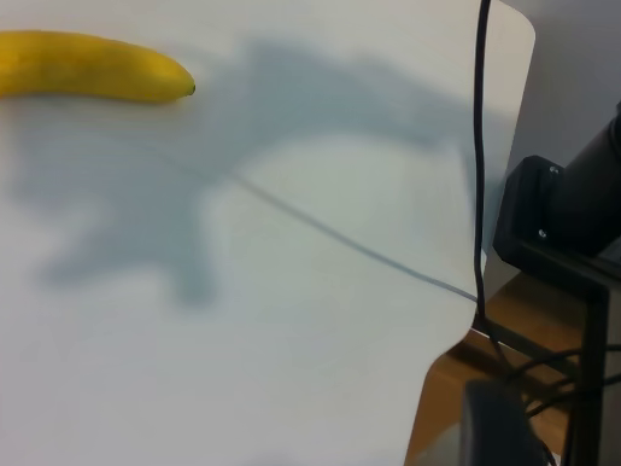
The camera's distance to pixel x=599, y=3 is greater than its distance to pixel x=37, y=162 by nineteen centimetres.
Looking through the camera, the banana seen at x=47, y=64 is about thirty-seven centimetres away.
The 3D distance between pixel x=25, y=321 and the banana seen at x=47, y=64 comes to fifteen centimetres.
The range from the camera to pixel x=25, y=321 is thirty-three centimetres.
